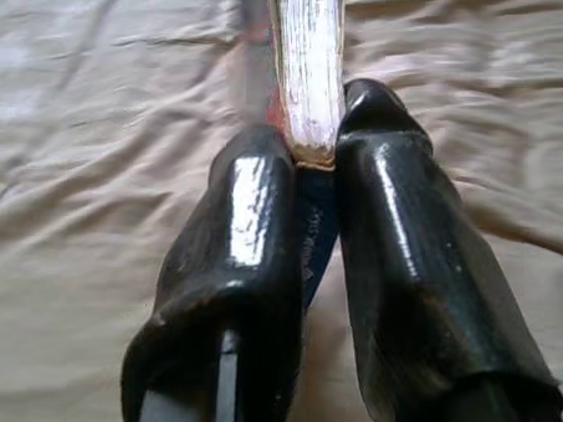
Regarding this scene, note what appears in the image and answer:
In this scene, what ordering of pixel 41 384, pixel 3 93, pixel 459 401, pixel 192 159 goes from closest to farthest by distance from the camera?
pixel 459 401 < pixel 41 384 < pixel 192 159 < pixel 3 93

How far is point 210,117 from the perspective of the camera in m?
0.452

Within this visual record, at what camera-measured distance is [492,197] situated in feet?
1.177

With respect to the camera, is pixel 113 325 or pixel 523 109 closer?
pixel 113 325

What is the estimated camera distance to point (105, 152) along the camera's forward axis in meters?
0.430

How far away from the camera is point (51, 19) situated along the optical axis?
59.4cm

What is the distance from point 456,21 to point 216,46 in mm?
263

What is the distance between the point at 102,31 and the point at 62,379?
0.411 m

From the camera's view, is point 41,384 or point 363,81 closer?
point 363,81

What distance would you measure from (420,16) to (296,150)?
1.716 feet

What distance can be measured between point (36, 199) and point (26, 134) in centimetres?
9.1

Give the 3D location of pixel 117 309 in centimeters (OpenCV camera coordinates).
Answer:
(-10.8, 6.5, 32.9)

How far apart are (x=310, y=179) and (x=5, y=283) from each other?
335 millimetres

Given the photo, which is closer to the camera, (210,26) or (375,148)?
(375,148)

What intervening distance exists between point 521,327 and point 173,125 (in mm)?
407

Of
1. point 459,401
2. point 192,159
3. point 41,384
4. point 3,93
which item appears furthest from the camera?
point 3,93

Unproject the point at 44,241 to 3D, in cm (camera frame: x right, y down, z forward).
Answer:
(-17.5, 2.2, 37.1)

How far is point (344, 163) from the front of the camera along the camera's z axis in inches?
3.05

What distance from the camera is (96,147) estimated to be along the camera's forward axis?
437 mm

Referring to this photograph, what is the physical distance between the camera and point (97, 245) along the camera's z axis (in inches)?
14.40

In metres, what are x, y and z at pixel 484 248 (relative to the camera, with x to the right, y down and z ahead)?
(0.030, 0.006, 0.072)

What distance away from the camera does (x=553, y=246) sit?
33.3cm

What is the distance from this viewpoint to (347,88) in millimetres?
89
